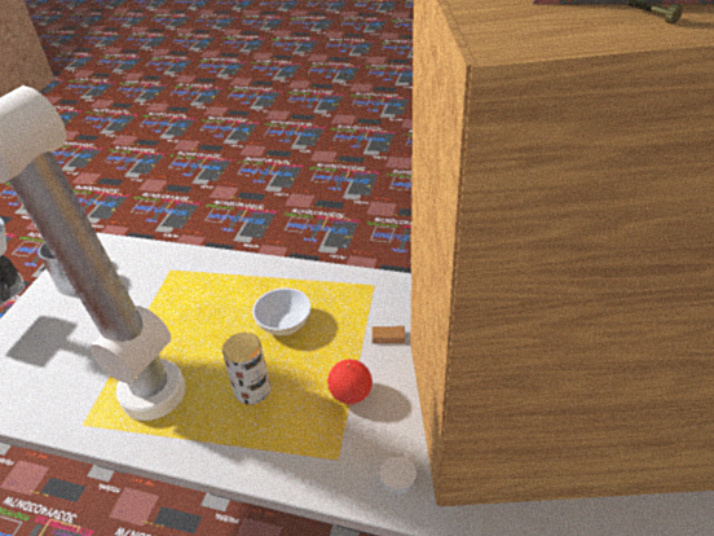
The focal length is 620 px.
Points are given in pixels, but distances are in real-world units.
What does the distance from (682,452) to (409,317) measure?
51.4 cm

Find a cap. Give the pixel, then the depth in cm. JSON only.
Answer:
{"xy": [397, 474], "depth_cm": 95.2}

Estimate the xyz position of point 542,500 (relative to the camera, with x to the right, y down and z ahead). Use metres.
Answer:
(0.271, 0.342, 0.926)

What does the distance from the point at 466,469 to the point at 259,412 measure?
38.0 centimetres

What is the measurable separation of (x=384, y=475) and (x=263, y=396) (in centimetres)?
25.7

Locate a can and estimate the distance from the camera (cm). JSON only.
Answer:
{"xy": [246, 368], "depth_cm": 101.0}

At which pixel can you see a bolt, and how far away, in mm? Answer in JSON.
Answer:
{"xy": [668, 13], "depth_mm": 509}

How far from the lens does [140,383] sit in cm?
103.0

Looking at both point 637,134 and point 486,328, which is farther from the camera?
point 486,328

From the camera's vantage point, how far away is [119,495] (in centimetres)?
163.0

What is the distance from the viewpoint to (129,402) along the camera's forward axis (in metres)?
1.050

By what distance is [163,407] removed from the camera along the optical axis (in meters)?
1.052

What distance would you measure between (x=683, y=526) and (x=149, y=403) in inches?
32.93

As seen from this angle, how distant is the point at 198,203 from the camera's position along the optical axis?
263.7 centimetres

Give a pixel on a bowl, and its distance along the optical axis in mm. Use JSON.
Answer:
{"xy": [282, 311], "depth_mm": 1240}

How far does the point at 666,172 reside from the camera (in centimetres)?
55.5

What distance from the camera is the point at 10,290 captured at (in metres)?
1.186

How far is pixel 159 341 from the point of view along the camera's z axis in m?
1.009

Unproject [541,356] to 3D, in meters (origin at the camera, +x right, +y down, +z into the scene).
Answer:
(0.205, 0.100, 0.709)
